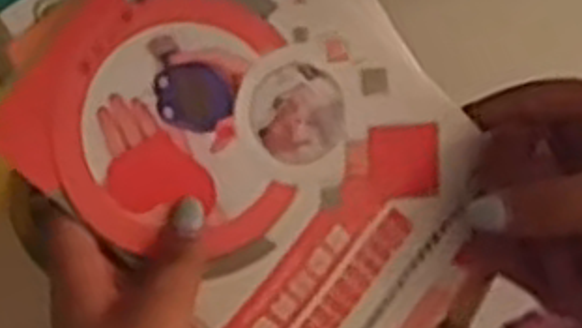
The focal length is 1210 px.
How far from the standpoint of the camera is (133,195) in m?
0.435

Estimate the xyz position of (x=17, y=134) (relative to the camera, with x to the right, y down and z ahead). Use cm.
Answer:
(-9.6, -1.0, 42.0)

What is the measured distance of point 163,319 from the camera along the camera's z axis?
40.8 centimetres

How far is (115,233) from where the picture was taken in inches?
17.12

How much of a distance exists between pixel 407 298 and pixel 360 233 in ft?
0.110

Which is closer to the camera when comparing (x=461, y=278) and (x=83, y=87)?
(x=83, y=87)

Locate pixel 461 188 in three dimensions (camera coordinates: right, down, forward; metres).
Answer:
(0.065, 0.009, 0.477)

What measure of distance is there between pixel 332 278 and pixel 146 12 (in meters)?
0.123

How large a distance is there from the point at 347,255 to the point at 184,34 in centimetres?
10.5

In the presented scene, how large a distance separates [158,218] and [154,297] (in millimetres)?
39

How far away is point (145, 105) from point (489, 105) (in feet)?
0.449

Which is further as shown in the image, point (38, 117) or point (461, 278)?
point (461, 278)

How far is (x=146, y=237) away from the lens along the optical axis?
438 millimetres

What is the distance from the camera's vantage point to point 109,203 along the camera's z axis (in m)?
0.434

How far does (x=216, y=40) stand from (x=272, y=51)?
0.87 inches

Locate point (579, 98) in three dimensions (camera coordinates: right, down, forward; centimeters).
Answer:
(10.5, -2.4, 45.4)

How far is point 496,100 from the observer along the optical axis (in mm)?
478

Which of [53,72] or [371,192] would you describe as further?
[371,192]

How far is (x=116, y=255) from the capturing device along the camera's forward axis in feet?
1.434

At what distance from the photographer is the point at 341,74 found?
0.459 m

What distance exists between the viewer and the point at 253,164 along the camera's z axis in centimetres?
45.0
